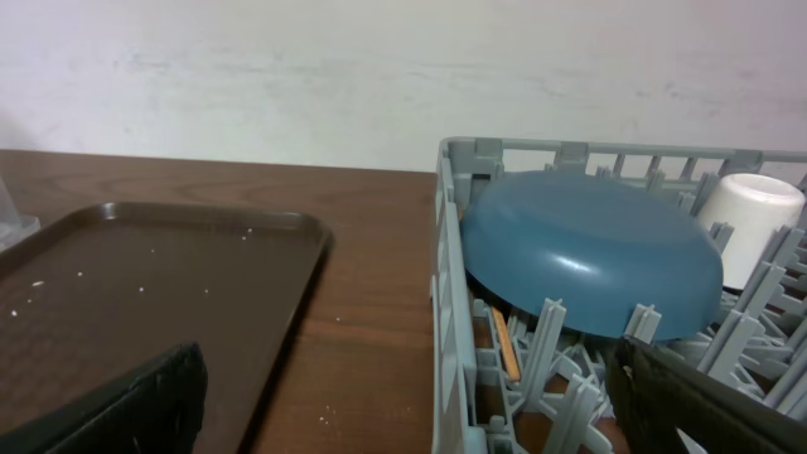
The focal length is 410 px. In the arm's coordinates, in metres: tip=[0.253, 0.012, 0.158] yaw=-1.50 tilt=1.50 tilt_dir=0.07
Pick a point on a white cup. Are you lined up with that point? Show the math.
White cup: pixel (754, 202)
Where the gripper would land, going straight down: below the picture
Error right in the picture ~ 0.285 m
Error up in the picture ~ 0.230 m
Picture right, in the arm's axes = (cos(yaw), sin(yaw)) = (cos(-1.50), sin(-1.50)) = (0.071, -0.997)
Picture up, in the arm's axes = (-sin(yaw), cos(yaw)) = (0.997, 0.071)
Move = error right * picture right + error up * picture up = 0.285 * (0.071, -0.997) + 0.230 * (0.997, 0.071) = (0.250, -0.268) m
Target = tip + move = (0.253, 0.012) + (0.250, -0.268) = (0.503, -0.256) m
Length of the move = sqrt(0.250**2 + (-0.268)**2) = 0.367 m
Lined up (within 0.02 m)? 0.367 >= 0.02, so no
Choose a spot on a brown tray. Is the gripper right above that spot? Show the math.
Brown tray: pixel (144, 276)
Where the gripper would land, going straight down: below the picture
Error right in the picture ~ -0.241 m
Error up in the picture ~ 0.244 m
Picture right, in the arm's axes = (cos(yaw), sin(yaw)) = (cos(-1.50), sin(-1.50)) = (0.071, -0.997)
Picture up, in the arm's axes = (-sin(yaw), cos(yaw)) = (0.997, 0.071)
Move = error right * picture right + error up * picture up = -0.241 * (0.071, -0.997) + 0.244 * (0.997, 0.071) = (0.226, 0.258) m
Target = tip + move = (0.253, 0.012) + (0.226, 0.258) = (0.479, 0.270) m
Length of the move = sqrt(0.226**2 + 0.258**2) = 0.343 m
Lined up (within 0.02 m)? 0.343 >= 0.02, so no
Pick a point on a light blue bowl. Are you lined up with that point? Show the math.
Light blue bowl: pixel (573, 238)
Where the gripper would land, going straight down: below the picture
Error right in the picture ~ 0.113 m
Error up in the picture ~ 0.164 m
Picture right, in the arm's axes = (cos(yaw), sin(yaw)) = (cos(-1.50), sin(-1.50)) = (0.071, -0.997)
Picture up, in the arm's axes = (-sin(yaw), cos(yaw)) = (0.997, 0.071)
Move = error right * picture right + error up * picture up = 0.113 * (0.071, -0.997) + 0.164 * (0.997, 0.071) = (0.172, -0.101) m
Target = tip + move = (0.253, 0.012) + (0.172, -0.101) = (0.425, -0.089) m
Length of the move = sqrt(0.172**2 + (-0.101)**2) = 0.199 m
Lined up (within 0.02 m)? 0.199 >= 0.02, so no
